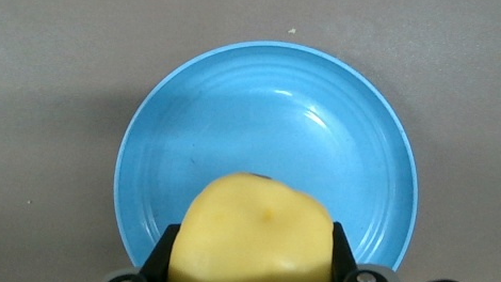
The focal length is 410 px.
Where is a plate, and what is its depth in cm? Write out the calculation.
Position in the image: (275, 109)
Edge pixels: (119, 153), (412, 155)
Apparent size = √((412 - 119)² + (155 - 153)²) = 293 px
Real size ≈ 18.8 cm
Depth = focal length · real size / apparent size = 410 · 18.8 / 293 = 26.3 cm
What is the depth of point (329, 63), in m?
0.266
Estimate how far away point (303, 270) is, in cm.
13.2
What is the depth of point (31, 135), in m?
0.299
